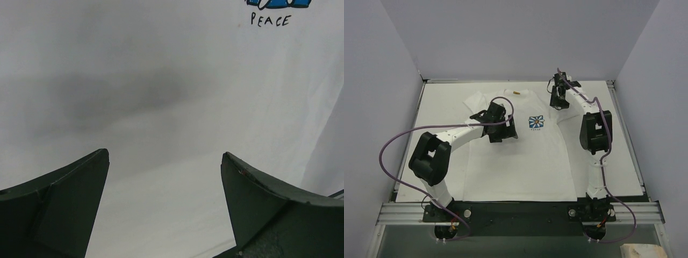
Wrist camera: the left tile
the word PEACE at [270, 20] lateral side vs the fingertips: Right.
the word PEACE at [270, 20] along-axis distance ahead of gripper: 5.2 in.
